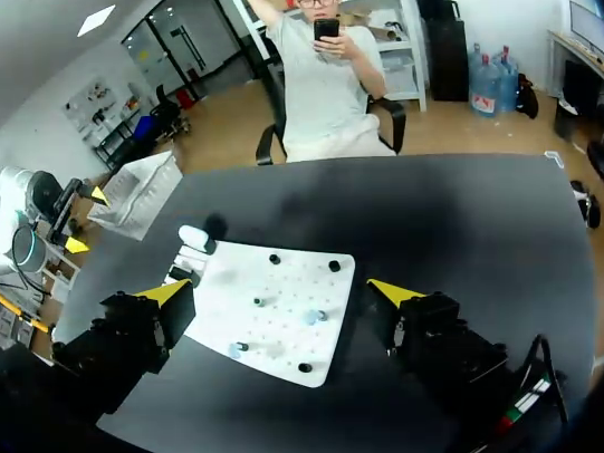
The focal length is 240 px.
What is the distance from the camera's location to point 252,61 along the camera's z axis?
312.8cm

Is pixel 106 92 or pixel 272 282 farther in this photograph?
pixel 106 92

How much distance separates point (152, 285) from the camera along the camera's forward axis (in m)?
0.372

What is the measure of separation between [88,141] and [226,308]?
14.545 feet

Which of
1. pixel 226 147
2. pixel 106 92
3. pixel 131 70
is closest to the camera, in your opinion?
pixel 226 147

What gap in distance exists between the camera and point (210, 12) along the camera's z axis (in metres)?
2.429

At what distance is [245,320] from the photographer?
273mm

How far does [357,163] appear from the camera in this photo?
0.376m

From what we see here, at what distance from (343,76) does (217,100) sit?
11.419ft

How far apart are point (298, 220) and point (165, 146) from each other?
11.517 feet

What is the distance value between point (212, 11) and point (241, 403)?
4.468 meters

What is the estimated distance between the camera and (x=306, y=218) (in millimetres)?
346

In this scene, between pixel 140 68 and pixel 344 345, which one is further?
pixel 140 68

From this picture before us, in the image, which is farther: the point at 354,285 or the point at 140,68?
the point at 140,68

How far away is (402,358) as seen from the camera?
0.069 metres

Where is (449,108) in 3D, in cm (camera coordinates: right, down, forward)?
(121.6, -90.6, 146.3)

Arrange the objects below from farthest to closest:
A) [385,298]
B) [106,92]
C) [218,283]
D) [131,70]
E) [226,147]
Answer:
[131,70], [106,92], [226,147], [218,283], [385,298]

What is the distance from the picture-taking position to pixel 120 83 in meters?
2.966

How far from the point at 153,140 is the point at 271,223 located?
12.018ft

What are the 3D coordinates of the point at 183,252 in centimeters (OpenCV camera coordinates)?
(-20.7, 5.0, 38.0)

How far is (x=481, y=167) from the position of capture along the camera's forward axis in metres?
0.281

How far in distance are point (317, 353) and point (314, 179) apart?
269 millimetres

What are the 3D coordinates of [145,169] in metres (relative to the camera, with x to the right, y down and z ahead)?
(-0.492, -0.171, 0.612)
